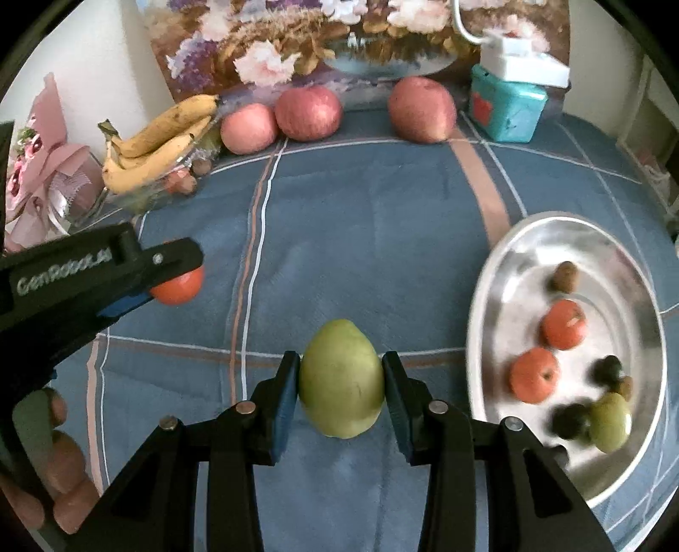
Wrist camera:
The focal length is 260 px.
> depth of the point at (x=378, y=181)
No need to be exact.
approximately 216 millimetres
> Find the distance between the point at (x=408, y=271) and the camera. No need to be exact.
approximately 180 millimetres
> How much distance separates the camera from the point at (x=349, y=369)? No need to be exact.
approximately 94 millimetres
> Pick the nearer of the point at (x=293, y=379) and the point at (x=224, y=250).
the point at (x=293, y=379)
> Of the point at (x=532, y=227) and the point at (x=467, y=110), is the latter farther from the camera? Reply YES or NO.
YES
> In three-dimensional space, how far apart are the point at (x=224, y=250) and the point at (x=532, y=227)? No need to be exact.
approximately 254 millimetres
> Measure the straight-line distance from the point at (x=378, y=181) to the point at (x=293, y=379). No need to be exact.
approximately 187 millimetres
